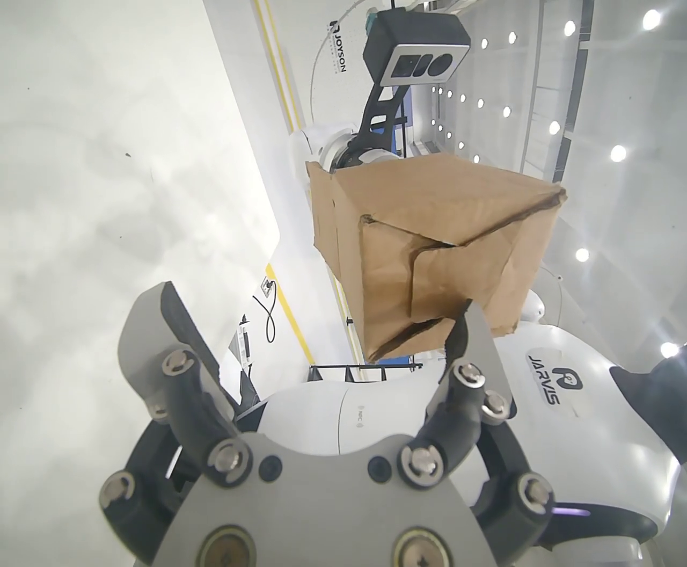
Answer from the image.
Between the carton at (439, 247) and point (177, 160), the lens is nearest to the carton at (439, 247).
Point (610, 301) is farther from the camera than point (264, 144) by 158.4 cm.
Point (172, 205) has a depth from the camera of 36.8 cm.
